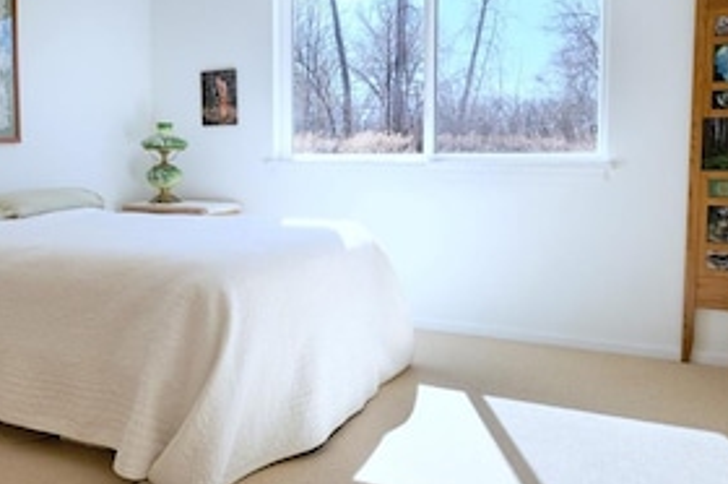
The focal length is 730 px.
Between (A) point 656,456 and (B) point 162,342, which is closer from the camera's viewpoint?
(B) point 162,342

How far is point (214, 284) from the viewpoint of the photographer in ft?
7.19

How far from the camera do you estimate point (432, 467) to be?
2.47m

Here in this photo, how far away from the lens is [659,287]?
3.82 meters

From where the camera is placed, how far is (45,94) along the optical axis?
3.89 metres

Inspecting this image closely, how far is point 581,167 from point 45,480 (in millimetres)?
2869

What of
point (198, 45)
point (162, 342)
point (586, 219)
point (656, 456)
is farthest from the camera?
point (198, 45)

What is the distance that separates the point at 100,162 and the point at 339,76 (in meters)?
1.59

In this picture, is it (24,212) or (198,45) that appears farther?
(198,45)

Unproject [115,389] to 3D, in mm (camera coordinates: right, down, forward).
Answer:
(-802, 469, 2266)

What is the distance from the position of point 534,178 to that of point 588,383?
3.61ft

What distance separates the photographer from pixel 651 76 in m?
3.73

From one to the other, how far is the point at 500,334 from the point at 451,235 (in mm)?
581

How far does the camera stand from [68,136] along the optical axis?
13.4ft

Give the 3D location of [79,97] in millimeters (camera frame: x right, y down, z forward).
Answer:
(-1737, -878, 4143)

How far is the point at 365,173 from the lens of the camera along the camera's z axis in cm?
430

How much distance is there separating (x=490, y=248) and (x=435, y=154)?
1.96 ft

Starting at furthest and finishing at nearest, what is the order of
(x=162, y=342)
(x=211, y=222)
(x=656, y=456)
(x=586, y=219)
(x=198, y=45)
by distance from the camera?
(x=198, y=45) → (x=586, y=219) → (x=211, y=222) → (x=656, y=456) → (x=162, y=342)

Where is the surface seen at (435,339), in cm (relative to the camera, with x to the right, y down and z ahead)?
(35, 51, 403)

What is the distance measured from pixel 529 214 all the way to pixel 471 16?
112 cm

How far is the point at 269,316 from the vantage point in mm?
2318

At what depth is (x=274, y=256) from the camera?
2.50 m

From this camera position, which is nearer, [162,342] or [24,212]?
[162,342]
